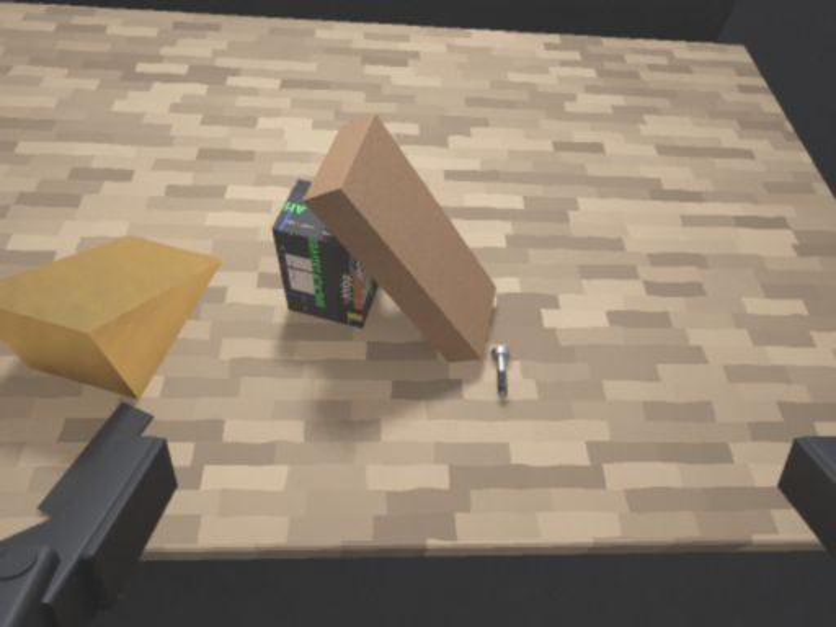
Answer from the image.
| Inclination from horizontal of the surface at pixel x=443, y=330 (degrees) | 90 |
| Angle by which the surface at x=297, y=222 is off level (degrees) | 0 |
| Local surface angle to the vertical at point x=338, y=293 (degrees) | 0 |
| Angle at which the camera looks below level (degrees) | 56 |
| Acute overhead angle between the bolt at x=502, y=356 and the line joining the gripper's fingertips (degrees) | 88 |
